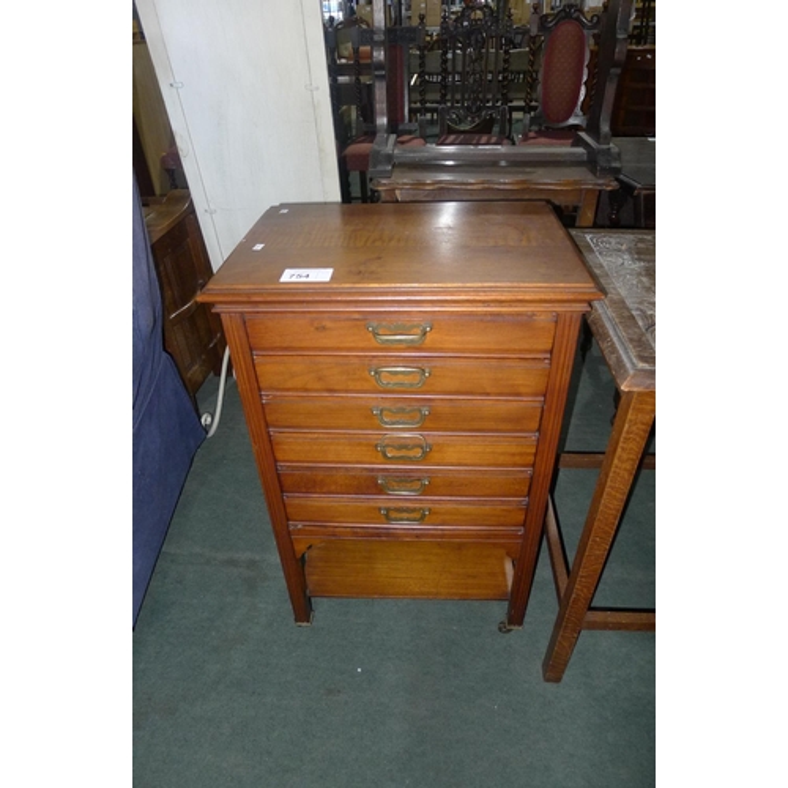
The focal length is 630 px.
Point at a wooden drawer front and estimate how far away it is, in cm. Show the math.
Pixel: (404, 331)
Edge pixels: (249, 331), (552, 331)
Span in pixels = 552 − 249 = 303 px
Real span ≈ 44.0 cm
Depth = focal length × real span / span in pixels = 630 × 44.0 / 303 = 91.5 cm
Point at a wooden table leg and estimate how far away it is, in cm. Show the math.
Pixel: (599, 524)
Edge pixels: (552, 678), (643, 391)
Span in pixels = √((643 − 552)² + (678 − 391)²) = 301 px
Real span ≈ 47.8 cm
Depth = focal length × real span / span in pixels = 630 × 47.8 / 301 = 100.0 cm
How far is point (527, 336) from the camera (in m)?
0.914
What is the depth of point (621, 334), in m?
0.927
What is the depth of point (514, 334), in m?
0.914
